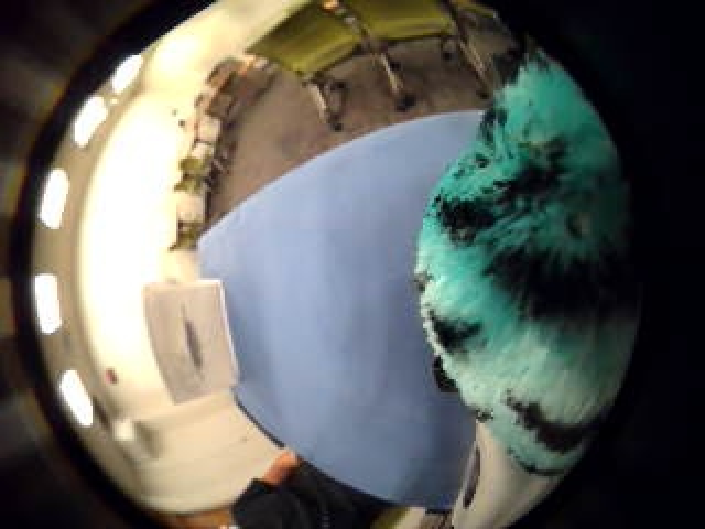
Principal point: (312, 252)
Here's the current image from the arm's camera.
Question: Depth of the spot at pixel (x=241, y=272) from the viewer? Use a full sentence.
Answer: In camera coordinates, the spot at pixel (x=241, y=272) has a depth of 0.263 m.

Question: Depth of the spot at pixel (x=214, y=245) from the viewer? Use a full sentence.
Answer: In camera coordinates, the spot at pixel (x=214, y=245) has a depth of 0.367 m.

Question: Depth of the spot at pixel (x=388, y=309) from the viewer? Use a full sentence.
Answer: In camera coordinates, the spot at pixel (x=388, y=309) has a depth of 0.111 m.

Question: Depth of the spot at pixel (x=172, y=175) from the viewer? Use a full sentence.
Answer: In camera coordinates, the spot at pixel (x=172, y=175) has a depth of 2.233 m.

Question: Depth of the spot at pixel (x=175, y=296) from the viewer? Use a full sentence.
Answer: In camera coordinates, the spot at pixel (x=175, y=296) has a depth of 0.240 m.

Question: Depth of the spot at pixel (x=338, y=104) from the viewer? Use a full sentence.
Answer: In camera coordinates, the spot at pixel (x=338, y=104) has a depth of 1.013 m.

